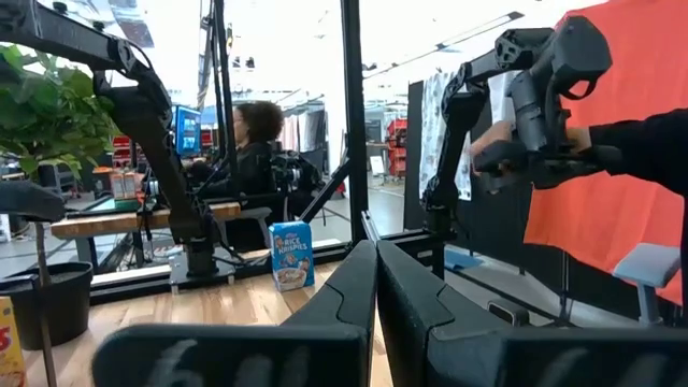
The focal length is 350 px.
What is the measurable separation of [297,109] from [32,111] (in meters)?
4.76

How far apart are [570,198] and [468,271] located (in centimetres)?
123.4

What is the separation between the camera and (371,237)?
0.81 m

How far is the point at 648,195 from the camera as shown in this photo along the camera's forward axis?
1413mm

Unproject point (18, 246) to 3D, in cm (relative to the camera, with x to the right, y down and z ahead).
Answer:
(-355.0, 54.7, 373.3)

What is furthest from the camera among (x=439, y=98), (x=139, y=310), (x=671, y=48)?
(x=439, y=98)

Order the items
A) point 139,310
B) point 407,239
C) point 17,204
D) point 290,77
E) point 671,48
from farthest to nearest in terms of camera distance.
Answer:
point 290,77, point 671,48, point 407,239, point 139,310, point 17,204

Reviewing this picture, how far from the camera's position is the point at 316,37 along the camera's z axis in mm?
4905

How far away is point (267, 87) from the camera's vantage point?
496.6 centimetres

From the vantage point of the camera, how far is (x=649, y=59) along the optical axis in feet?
4.68

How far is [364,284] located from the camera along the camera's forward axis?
0.07 metres

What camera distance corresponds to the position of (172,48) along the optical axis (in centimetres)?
435.4

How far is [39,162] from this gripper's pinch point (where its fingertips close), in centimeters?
56.1

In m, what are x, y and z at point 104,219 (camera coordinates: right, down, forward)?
(-1.036, 0.101, 1.480)

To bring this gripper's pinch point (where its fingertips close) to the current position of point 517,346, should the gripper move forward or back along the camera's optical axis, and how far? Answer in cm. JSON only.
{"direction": "back", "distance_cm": 7.4}

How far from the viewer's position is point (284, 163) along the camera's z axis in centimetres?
175.4

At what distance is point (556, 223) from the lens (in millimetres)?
1863

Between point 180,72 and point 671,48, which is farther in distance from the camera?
point 180,72

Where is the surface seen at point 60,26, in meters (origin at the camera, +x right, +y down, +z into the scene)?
(-0.301, -0.179, 0.363)

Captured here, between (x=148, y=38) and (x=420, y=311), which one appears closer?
(x=420, y=311)

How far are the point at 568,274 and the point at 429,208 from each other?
151.9cm

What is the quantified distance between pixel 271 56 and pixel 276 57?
79 millimetres

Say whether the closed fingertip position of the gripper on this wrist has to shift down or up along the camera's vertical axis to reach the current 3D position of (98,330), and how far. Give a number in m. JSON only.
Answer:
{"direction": "down", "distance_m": 0.196}

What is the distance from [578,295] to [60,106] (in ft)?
7.66

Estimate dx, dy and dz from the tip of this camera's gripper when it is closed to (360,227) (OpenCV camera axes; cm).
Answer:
(2.4, 5.5, 72.2)

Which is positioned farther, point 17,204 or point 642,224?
point 642,224

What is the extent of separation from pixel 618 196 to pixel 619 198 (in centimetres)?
1.1
